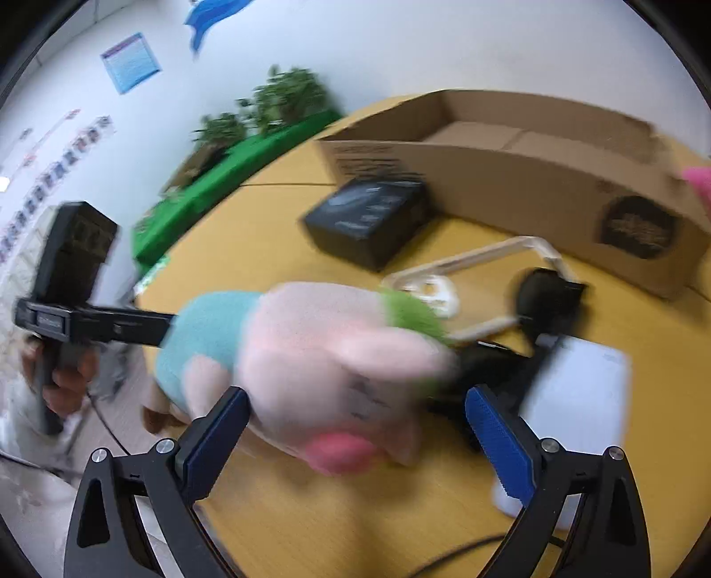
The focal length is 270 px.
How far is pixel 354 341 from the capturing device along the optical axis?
4.14 inches

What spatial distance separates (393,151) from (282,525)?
0.312 m

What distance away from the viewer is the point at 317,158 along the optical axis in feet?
1.737

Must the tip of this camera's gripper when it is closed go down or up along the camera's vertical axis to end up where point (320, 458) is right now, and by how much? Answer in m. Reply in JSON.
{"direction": "down", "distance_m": 0.030}

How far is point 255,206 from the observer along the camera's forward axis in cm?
47.9

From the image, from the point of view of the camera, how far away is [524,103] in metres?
0.301

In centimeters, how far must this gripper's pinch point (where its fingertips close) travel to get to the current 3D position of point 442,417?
6.0

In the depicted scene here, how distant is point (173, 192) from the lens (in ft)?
3.471

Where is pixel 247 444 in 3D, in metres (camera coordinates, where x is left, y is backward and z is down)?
(0.067, -0.143, 0.084)

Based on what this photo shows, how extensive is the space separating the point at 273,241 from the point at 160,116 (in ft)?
7.870

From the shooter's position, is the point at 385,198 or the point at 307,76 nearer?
the point at 385,198

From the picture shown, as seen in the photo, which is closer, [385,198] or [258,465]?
[258,465]

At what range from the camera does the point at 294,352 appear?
0.347 ft

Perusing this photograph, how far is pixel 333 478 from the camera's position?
14.3cm

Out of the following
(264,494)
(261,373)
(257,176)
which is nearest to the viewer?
(261,373)

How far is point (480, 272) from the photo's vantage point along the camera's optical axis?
20.2 centimetres

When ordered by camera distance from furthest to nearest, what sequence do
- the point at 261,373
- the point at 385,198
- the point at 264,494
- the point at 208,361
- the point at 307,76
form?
the point at 307,76 → the point at 385,198 → the point at 264,494 → the point at 208,361 → the point at 261,373

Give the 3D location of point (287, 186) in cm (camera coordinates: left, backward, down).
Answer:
(13.5, -48.3, -23.8)

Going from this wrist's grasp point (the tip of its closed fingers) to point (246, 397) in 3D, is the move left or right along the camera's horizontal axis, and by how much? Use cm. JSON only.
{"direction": "left", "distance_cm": 4.8}

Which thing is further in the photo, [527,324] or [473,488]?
[527,324]

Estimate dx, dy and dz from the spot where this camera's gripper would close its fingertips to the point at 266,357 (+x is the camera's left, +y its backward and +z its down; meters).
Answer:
(0.037, 0.025, -0.017)

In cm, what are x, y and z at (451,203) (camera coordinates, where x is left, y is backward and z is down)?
(-9.1, -23.6, -10.0)

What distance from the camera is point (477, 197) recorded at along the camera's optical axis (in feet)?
0.682

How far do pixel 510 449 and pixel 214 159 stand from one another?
5.516 ft

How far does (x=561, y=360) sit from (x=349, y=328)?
0.124 metres

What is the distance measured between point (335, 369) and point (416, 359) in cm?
3.1

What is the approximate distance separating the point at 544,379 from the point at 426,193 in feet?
0.646
